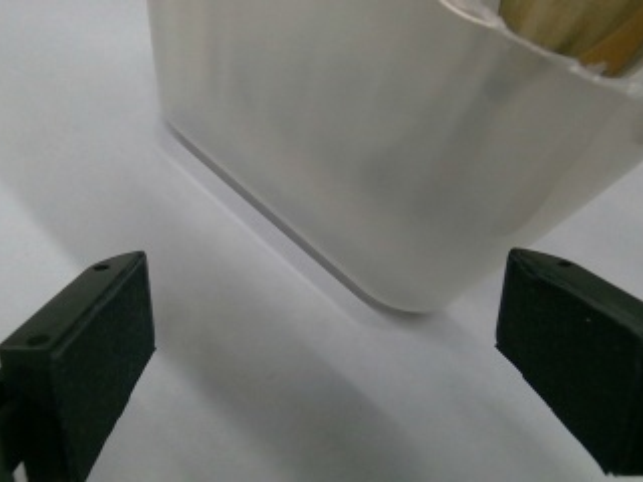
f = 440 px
Input: distance camera the point at (302, 21)
Output: about 10 centimetres
Input: How distant is the point at (25, 23) from the point at (631, 254)?
Output: about 28 centimetres
Input: the depth at the point at (213, 242)?
Output: about 14 centimetres
Input: I'd like the distance from the camera to the point at (402, 454).
Output: about 12 centimetres
Input: Any idea how far the point at (402, 454) is from the point at (390, 145)?
Output: about 8 centimetres
